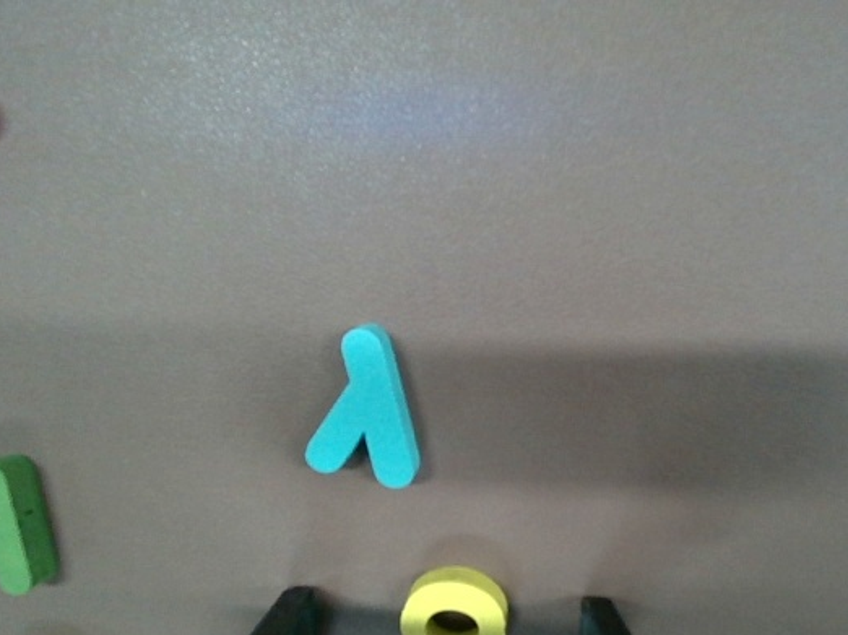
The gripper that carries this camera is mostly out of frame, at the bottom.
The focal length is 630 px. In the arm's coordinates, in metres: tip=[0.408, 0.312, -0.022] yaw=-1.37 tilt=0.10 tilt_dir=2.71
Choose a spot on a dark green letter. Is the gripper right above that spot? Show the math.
Dark green letter: at (4, 518)
Spot straight below the gripper: (451, 621)
Offset right in the picture ~ -0.099 m
Offset up in the picture ~ 0.035 m
Picture right, in the arm's axes = (cos(yaw), sin(yaw)) = (cos(-1.37), sin(-1.37)) = (0.199, -0.980)
Picture up, in the arm's axes = (-sin(yaw), cos(yaw)) = (0.980, 0.199)
Move = offset right * picture right + offset up * picture up = -0.099 * (0.199, -0.980) + 0.035 * (0.980, 0.199) = (0.015, 0.104) m
Target = tip + move = (0.408, 0.312) + (0.015, 0.104) = (0.423, 0.416) m
Distance to move = sqrt(0.015**2 + 0.104**2) = 0.105 m
Lined up (within 0.02 m)? 0.105 >= 0.02, so no
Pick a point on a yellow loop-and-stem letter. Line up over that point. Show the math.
Yellow loop-and-stem letter: at (452, 621)
Spot straight below the gripper: (451, 621)
Offset right in the picture ~ 0.001 m
Offset up in the picture ~ 0.007 m
Picture right, in the arm's axes = (cos(yaw), sin(yaw)) = (cos(-1.37), sin(-1.37)) = (0.199, -0.980)
Picture up, in the arm's axes = (-sin(yaw), cos(yaw)) = (0.980, 0.199)
Move = offset right * picture right + offset up * picture up = 0.001 * (0.199, -0.980) + 0.007 * (0.980, 0.199) = (0.007, 0.000) m
Target = tip + move = (0.408, 0.312) + (0.007, 0.000) = (0.415, 0.312) m
Distance to move = sqrt(0.007**2 + 0.000**2) = 0.007 m
Lined up before the move (within 0.02 m)? 0.007 < 0.02, so yes
